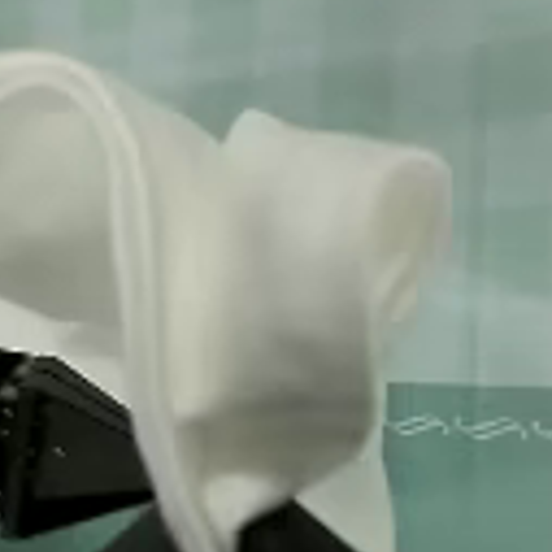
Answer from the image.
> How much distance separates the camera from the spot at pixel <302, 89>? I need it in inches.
19.9 inches
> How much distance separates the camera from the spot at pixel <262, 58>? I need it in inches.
20.4 inches
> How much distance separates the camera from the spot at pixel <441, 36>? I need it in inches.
18.6 inches
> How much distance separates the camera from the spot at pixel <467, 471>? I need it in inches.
17.4 inches
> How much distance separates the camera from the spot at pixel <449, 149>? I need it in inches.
18.3 inches
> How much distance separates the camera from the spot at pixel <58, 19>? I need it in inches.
23.3 inches
